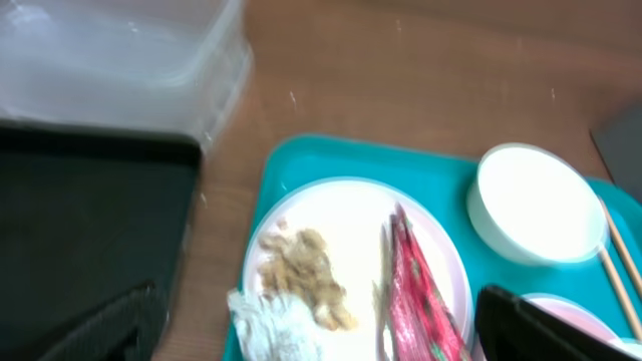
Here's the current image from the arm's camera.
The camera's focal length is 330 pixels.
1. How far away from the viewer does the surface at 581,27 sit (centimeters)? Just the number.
52.9
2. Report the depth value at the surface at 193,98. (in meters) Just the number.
0.272
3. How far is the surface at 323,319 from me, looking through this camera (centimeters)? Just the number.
24.5
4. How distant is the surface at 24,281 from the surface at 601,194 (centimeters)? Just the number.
56.2
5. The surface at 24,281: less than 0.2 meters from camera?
No
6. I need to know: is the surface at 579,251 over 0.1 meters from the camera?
Yes
